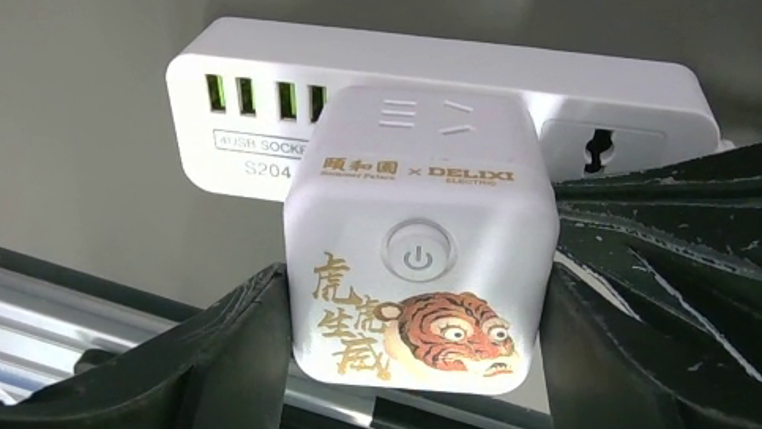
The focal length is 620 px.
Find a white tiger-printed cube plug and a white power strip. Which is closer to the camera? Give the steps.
White tiger-printed cube plug: pixel (423, 213), depth ~ 12.5 cm
White power strip: pixel (251, 85), depth ~ 18.2 cm
Comparison: 12.5 < 18.2
Closer to the camera: white tiger-printed cube plug
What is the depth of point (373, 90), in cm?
16.3
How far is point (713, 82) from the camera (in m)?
0.189
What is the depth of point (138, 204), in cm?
25.5
